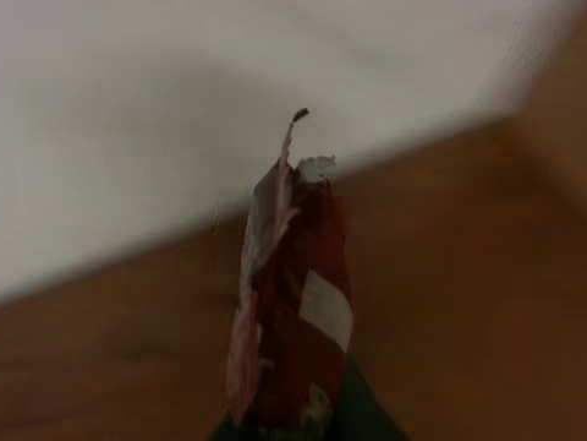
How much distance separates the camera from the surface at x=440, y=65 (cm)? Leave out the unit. 33.1
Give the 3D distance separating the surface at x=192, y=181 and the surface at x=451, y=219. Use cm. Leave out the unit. 25.5
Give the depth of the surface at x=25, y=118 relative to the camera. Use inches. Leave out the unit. 8.1
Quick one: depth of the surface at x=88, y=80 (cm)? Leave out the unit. 20.5
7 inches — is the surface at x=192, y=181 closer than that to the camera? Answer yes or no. No.
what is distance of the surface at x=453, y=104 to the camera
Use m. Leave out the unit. 0.392
